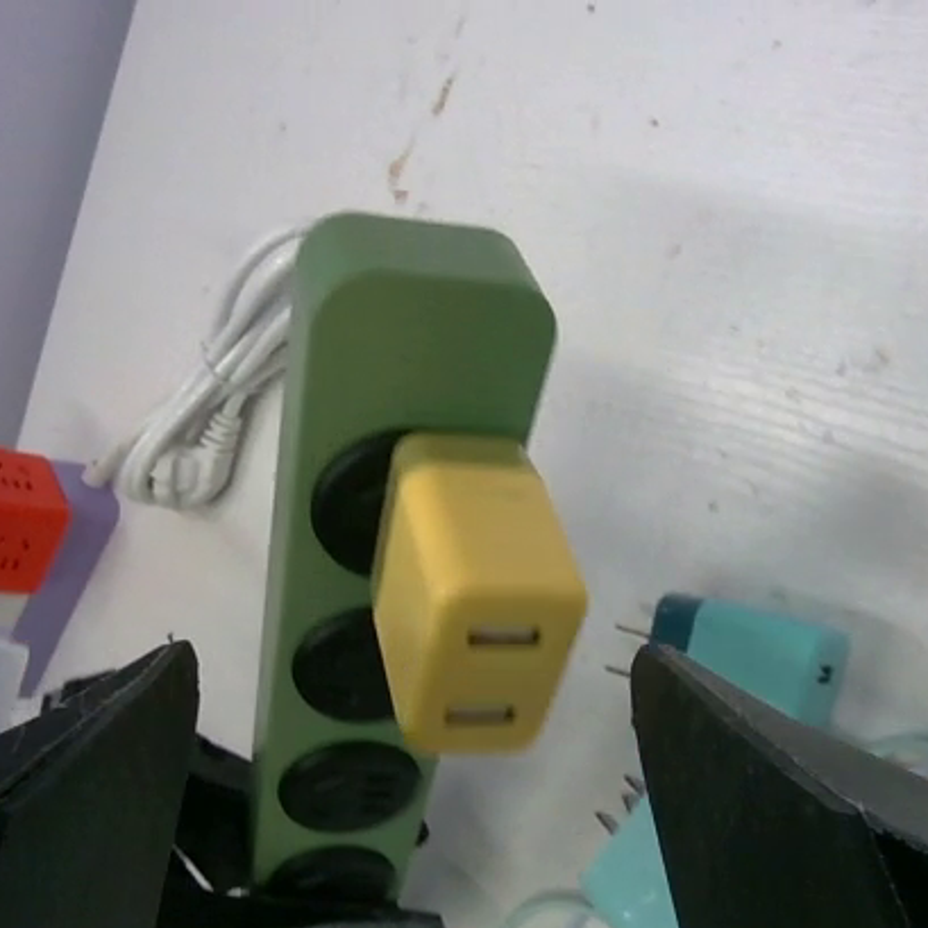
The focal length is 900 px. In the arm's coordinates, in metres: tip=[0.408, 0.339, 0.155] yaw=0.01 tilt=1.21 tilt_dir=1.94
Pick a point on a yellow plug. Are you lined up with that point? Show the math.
Yellow plug: at (477, 579)
Going straight down, the gripper lands at: (413, 666)
Offset right in the picture ≈ 0.019 m
Offset up in the picture ≈ 0.012 m
Picture right, in the arm's axes = (cos(yaw), sin(yaw)) = (cos(0.01), sin(0.01)) = (1.000, 0.010)
Picture up, in the arm's axes = (-sin(yaw), cos(yaw)) = (-0.010, 1.000)
Move = offset right * picture right + offset up * picture up = 0.019 * (1.000, 0.010) + 0.012 * (-0.010, 1.000) = (0.019, 0.012) m
New position = tip + move = (0.408, 0.339) + (0.019, 0.012) = (0.427, 0.351) m
Length of the move = sqrt(0.019^2 + 0.012^2) = 0.022 m
Lined up (within 0.02 m)? 0.022 >= 0.02, so no
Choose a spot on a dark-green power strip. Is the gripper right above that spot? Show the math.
Dark-green power strip: at (420, 318)
Going straight down, the gripper lands at: (413, 666)
Offset right in the picture ≈ 0.009 m
Offset up in the picture ≈ 0.057 m
Picture right, in the arm's axes = (cos(yaw), sin(yaw)) = (cos(0.01), sin(0.01)) = (1.000, 0.010)
Picture up, in the arm's axes = (-sin(yaw), cos(yaw)) = (-0.010, 1.000)
Move = offset right * picture right + offset up * picture up = 0.009 * (1.000, 0.010) + 0.057 * (-0.010, 1.000) = (0.008, 0.057) m
New position = tip + move = (0.408, 0.339) + (0.008, 0.057) = (0.416, 0.396) m
Length of the move = sqrt(0.008^2 + 0.057^2) = 0.058 m
Lined up (within 0.02 m)? 0.058 >= 0.02, so no
